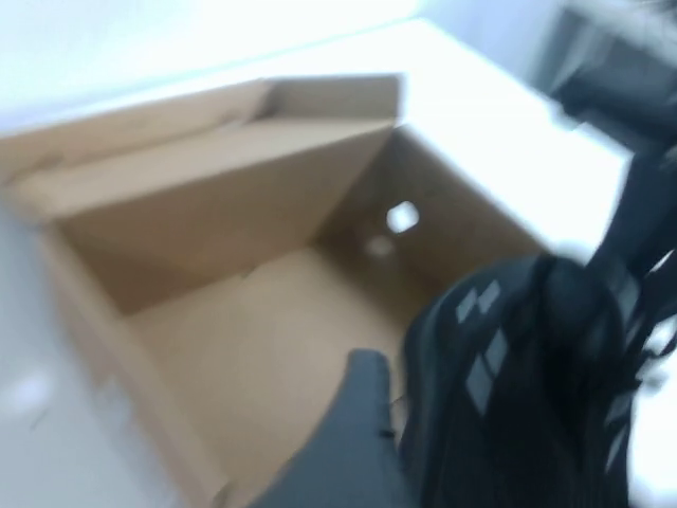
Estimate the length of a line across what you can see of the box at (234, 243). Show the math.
Actual span ≈ 31.6 cm
Edge pixels: (78, 351), (405, 126)
Apparent span = √((405 − 78)² + (351 − 126)²) = 397 px
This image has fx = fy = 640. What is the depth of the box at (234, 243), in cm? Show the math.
Distance = focal length × actual span ÷ apparent span = 640 × 31.6 ÷ 397 = 50.9 cm
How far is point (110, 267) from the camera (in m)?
0.458
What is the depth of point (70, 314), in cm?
42.9
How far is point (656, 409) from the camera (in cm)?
56.7
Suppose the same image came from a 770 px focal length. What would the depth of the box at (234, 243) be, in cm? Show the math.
Distance = focal length × actual span ÷ apparent span = 770 × 31.6 ÷ 397 = 61.3 cm
